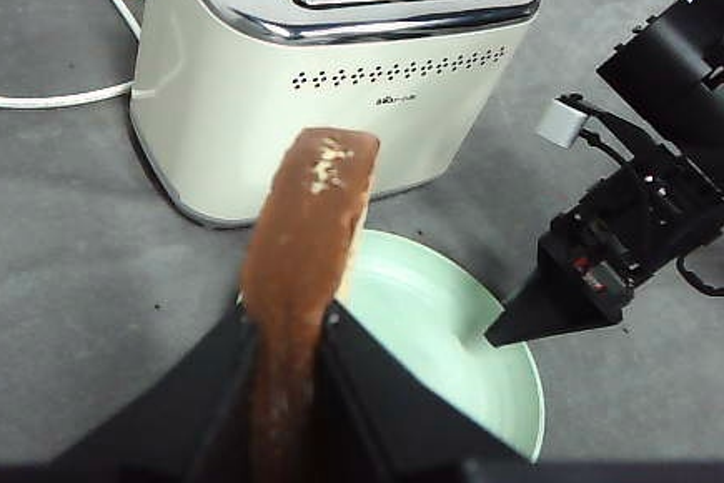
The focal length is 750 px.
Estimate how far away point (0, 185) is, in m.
0.511
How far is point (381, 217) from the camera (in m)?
0.581
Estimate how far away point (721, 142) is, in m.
0.395
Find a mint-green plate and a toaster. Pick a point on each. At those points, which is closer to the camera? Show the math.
Mint-green plate: pixel (428, 310), depth ~ 51.1 cm
Toaster: pixel (391, 39), depth ~ 44.0 cm
Depths: 44.0 < 51.1
Answer: toaster
